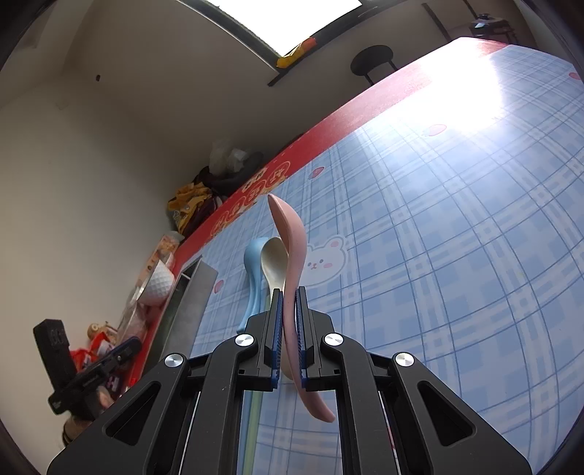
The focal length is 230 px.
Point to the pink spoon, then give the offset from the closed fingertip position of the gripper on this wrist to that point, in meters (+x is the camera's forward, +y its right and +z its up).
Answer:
[292, 277], offset (-0.010, 0.001, 0.018)

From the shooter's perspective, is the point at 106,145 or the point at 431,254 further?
the point at 106,145

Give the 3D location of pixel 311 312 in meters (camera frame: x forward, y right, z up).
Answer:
(0.097, 0.010, -0.031)

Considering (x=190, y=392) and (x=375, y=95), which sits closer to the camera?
(x=190, y=392)

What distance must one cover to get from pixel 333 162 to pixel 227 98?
43.75 inches

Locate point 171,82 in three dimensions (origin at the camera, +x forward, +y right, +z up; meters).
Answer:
(0.973, -0.710, 0.976)

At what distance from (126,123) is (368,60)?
1492 millimetres

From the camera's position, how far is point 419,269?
0.395 ft

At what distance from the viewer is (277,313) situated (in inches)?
3.85

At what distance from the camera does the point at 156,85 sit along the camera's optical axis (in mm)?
977

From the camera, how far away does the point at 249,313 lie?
0.714 feet

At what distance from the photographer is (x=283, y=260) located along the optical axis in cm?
22.1

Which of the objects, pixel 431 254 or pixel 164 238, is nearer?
pixel 431 254

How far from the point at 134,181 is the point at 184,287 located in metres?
1.003

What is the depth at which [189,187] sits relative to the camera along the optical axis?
1084 mm

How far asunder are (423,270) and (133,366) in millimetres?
724

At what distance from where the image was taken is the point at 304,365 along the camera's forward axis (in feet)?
0.238

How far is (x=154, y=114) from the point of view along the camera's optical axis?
111.9 centimetres
